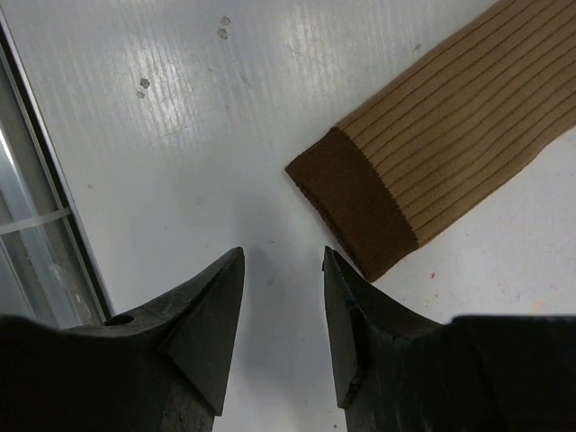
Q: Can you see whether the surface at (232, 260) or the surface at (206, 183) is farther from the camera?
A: surface at (206, 183)
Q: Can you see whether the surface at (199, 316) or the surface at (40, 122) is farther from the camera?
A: surface at (40, 122)
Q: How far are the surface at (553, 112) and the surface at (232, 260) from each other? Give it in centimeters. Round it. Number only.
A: 16
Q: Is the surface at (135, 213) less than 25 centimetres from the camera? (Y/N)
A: Y.
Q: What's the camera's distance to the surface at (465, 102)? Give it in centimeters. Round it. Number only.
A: 16
